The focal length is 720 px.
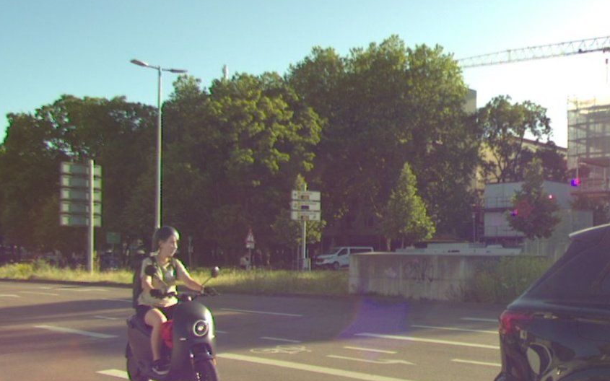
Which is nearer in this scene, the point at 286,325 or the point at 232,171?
the point at 286,325

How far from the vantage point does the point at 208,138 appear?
6373cm

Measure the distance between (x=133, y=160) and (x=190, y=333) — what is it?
250ft

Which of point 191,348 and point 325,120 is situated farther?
point 325,120

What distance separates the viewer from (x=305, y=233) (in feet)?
154

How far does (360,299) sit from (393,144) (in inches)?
2190

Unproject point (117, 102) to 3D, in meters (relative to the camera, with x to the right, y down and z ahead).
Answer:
(-19.42, -9.06, 82.70)

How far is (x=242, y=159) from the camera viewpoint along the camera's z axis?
61.5m

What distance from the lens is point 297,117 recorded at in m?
69.4

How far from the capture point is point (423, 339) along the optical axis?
36.0 feet

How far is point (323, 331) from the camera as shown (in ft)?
41.3

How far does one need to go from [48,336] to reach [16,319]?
418cm

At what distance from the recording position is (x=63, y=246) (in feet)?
250

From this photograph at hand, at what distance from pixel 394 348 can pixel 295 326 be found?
357 centimetres

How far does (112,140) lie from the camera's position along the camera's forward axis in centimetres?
8348

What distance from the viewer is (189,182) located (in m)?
63.8

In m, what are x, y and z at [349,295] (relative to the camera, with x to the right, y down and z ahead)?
(1.17, 2.67, 18.84)

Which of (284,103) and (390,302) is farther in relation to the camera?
(284,103)

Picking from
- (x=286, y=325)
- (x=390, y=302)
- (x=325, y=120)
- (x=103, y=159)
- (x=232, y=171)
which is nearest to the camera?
(x=286, y=325)

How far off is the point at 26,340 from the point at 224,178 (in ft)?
196

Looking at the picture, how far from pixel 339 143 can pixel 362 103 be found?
34.2 ft

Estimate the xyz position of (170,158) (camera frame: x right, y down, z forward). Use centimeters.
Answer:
(-1139, -268, 6686)

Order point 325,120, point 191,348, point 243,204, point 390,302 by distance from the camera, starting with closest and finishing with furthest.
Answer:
point 191,348, point 390,302, point 243,204, point 325,120
